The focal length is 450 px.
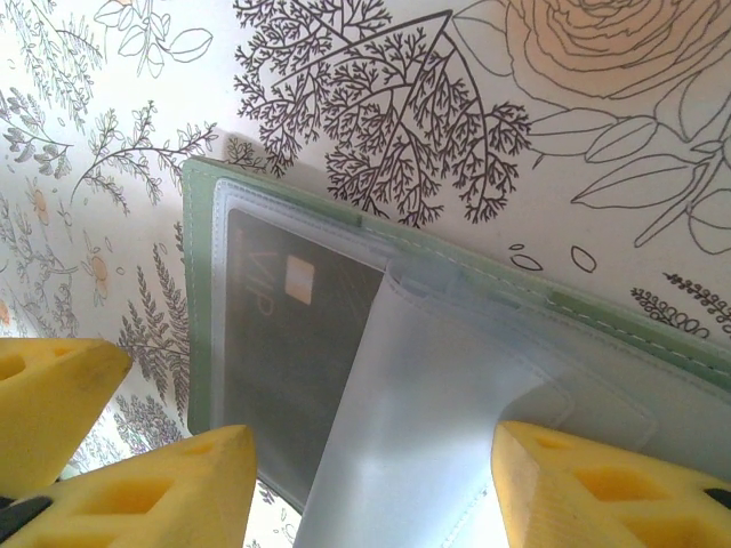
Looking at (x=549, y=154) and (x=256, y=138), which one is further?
(x=256, y=138)

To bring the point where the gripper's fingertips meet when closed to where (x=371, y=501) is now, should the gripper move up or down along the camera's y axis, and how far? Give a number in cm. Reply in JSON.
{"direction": "down", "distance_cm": 2.1}

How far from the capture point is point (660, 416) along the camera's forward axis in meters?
0.076

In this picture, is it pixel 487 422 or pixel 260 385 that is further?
pixel 260 385

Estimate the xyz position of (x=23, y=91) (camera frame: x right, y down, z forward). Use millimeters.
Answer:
(-156, -82, 199)

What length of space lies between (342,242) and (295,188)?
21 mm

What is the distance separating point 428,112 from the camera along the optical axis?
91mm

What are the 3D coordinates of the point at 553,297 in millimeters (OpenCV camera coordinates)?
(34, 4, 82)

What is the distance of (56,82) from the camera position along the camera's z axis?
179mm

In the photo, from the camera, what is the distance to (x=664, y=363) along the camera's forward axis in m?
0.074

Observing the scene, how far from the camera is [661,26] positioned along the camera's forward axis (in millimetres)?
66

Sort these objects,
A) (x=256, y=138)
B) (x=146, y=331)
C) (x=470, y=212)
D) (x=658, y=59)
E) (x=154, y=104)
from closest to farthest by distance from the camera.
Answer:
(x=658, y=59)
(x=470, y=212)
(x=256, y=138)
(x=154, y=104)
(x=146, y=331)

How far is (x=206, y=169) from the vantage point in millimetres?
119

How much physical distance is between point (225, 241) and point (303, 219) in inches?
1.18

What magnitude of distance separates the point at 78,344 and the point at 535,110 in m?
0.145

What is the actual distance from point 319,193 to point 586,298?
0.217 feet

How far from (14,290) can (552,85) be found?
326mm

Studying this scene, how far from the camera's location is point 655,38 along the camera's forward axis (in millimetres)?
67

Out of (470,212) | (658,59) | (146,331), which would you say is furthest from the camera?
(146,331)

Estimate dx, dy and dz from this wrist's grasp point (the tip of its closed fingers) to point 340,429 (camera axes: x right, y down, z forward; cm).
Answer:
(-0.8, 0.3, 1.7)

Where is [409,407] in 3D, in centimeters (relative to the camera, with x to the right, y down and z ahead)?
(0.9, 2.9, 9.8)

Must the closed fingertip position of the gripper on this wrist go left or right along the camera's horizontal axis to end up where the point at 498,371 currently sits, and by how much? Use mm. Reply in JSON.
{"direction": "right", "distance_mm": 24}

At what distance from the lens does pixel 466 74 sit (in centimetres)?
8.5

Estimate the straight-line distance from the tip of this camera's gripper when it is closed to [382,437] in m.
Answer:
0.010

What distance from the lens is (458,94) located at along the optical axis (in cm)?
8.6

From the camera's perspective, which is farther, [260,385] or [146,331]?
[146,331]

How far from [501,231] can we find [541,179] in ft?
0.040
